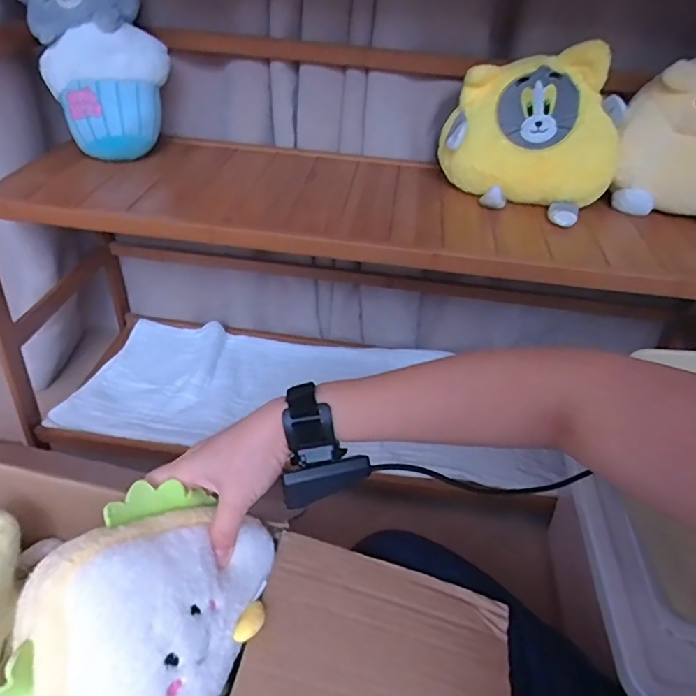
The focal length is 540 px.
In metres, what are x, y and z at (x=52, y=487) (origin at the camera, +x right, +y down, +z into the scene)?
(-0.272, 0.128, 0.493)

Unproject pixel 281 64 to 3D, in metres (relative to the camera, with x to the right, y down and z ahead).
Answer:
(-0.093, -0.394, 0.746)

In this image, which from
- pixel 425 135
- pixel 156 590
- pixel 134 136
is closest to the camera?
pixel 156 590

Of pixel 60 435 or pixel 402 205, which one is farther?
pixel 60 435

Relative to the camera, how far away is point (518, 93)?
0.655 m

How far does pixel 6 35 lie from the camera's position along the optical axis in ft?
2.197

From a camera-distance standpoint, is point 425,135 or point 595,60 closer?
point 595,60

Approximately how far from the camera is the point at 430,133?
2.520 ft

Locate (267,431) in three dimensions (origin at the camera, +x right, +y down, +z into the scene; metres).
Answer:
(-0.059, 0.061, 0.391)

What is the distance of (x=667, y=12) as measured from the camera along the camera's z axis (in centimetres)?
62.3

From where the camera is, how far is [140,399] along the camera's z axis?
0.865m

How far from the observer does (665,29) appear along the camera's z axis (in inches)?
26.39

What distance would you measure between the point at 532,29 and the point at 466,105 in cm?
20.8

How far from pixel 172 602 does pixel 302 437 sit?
0.444ft

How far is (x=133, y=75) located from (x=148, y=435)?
0.487m

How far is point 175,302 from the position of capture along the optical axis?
103.3 cm

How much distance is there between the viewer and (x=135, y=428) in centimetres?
80.1

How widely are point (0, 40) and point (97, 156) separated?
0.549 ft

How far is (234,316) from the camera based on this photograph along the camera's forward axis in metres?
1.039

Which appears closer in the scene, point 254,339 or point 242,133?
point 242,133

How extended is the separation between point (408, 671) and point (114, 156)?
2.230 feet

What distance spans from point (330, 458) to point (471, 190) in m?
0.462

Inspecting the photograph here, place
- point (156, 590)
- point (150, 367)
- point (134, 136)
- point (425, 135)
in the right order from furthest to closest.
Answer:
point (150, 367) → point (425, 135) → point (134, 136) → point (156, 590)
